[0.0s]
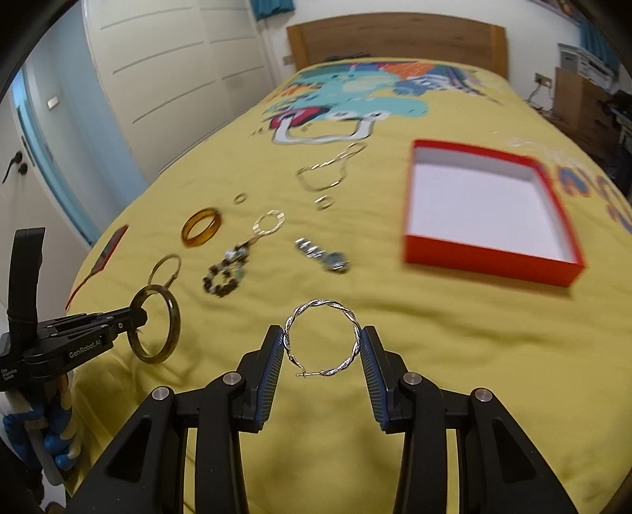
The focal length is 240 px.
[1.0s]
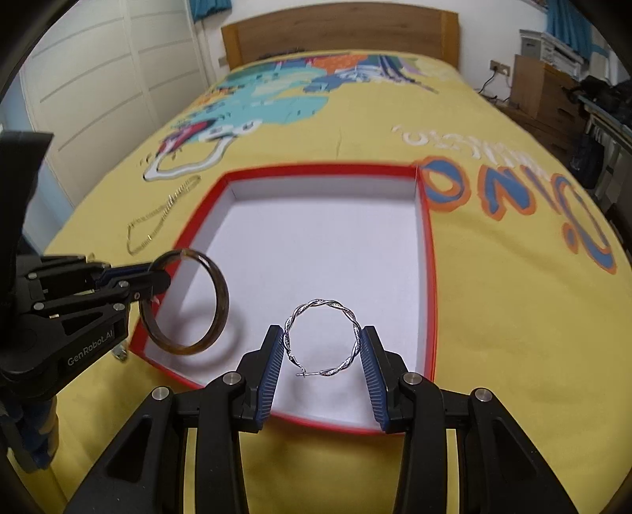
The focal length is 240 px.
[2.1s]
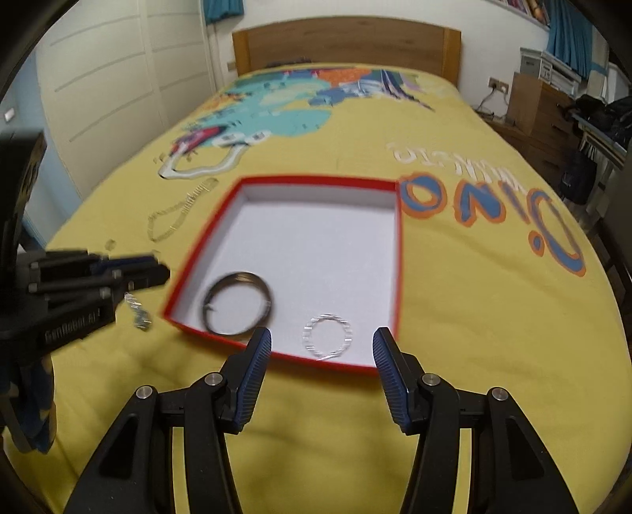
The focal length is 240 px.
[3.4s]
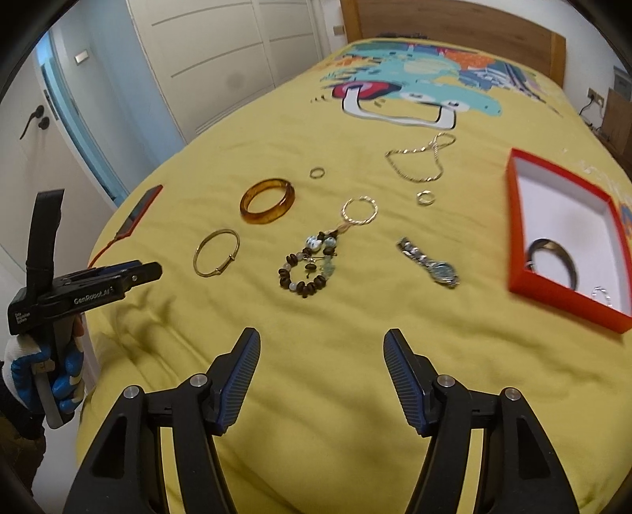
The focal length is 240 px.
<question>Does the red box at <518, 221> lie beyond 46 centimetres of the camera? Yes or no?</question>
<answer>no</answer>
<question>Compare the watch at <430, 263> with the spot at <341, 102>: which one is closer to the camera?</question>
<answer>the watch at <430, 263></answer>
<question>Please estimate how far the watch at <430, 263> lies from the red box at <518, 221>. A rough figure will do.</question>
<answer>11 centimetres</answer>
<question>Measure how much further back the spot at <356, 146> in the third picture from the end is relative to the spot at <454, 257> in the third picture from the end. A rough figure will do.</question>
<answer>13 centimetres</answer>
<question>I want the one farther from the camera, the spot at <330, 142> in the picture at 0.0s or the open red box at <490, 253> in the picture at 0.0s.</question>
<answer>the spot at <330, 142> in the picture at 0.0s</answer>
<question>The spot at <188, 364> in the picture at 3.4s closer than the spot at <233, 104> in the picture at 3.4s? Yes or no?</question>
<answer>yes</answer>
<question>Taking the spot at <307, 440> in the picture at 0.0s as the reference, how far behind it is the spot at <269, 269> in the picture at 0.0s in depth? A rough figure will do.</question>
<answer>12 centimetres</answer>
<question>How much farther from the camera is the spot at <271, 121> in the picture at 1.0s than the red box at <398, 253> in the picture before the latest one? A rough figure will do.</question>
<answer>21 centimetres</answer>
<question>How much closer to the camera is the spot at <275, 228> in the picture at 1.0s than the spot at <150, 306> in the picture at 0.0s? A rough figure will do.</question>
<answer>5 centimetres</answer>
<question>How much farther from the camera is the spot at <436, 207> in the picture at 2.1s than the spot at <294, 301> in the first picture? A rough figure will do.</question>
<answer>6 centimetres</answer>
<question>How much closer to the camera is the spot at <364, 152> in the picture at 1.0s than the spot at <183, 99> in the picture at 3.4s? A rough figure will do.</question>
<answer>42 centimetres</answer>
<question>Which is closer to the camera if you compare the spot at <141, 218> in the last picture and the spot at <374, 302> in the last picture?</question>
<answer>the spot at <374, 302> in the last picture</answer>
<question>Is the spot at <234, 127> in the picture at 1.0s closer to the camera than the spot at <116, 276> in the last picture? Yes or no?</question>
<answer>no</answer>
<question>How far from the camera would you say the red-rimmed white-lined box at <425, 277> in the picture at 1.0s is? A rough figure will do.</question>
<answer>15 centimetres</answer>
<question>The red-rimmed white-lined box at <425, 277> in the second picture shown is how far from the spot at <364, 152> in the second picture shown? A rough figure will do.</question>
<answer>22 centimetres</answer>
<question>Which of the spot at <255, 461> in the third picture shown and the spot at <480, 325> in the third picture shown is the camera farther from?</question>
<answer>the spot at <480, 325> in the third picture shown</answer>
